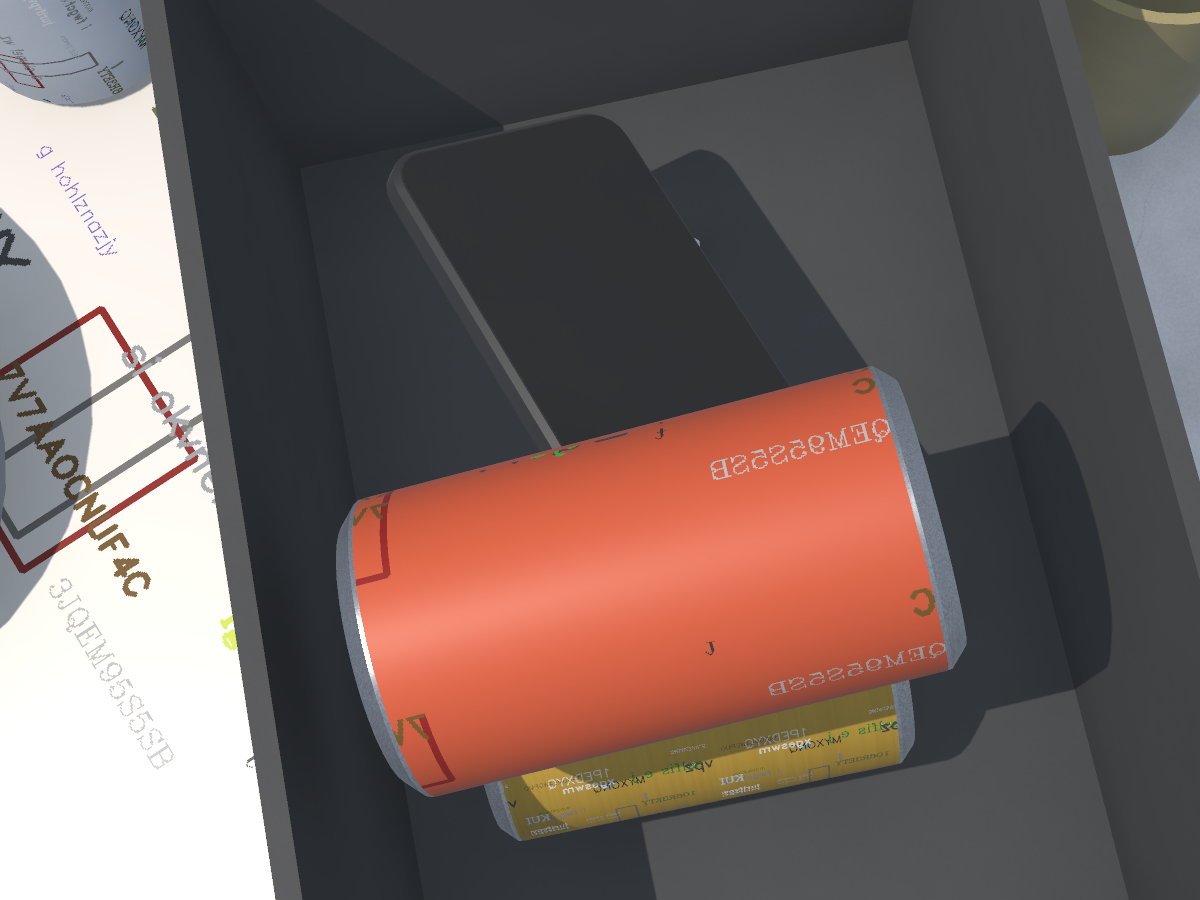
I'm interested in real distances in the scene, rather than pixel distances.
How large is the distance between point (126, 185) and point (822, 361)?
0.22 metres

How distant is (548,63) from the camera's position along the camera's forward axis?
602mm

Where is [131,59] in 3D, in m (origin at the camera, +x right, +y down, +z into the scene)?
(-0.142, -0.119, 0.633)

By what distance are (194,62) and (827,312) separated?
21.0 cm

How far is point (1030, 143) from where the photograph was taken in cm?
49.2

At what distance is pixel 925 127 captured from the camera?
2.055 feet

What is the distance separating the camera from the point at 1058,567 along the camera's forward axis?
1.862 feet

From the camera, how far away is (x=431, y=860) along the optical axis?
0.58 m

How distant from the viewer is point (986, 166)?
0.55 m

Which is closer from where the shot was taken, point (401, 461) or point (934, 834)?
point (934, 834)

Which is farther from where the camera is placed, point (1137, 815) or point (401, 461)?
point (401, 461)

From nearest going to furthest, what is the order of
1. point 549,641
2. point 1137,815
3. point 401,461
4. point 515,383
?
1. point 549,641
2. point 515,383
3. point 1137,815
4. point 401,461

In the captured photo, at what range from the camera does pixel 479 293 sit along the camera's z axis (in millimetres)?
506

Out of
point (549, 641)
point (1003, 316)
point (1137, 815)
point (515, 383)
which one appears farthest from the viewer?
point (1003, 316)

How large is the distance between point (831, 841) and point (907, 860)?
2.1 centimetres

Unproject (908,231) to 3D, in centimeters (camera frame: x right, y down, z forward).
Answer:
(9.2, -6.5, 61.8)

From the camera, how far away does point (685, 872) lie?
576mm

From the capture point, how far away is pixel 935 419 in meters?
0.60

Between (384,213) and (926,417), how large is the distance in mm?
174

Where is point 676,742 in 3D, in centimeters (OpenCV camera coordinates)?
(1.9, 7.3, 52.0)

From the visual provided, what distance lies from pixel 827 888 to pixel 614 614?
0.19 m

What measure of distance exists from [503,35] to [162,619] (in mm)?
195
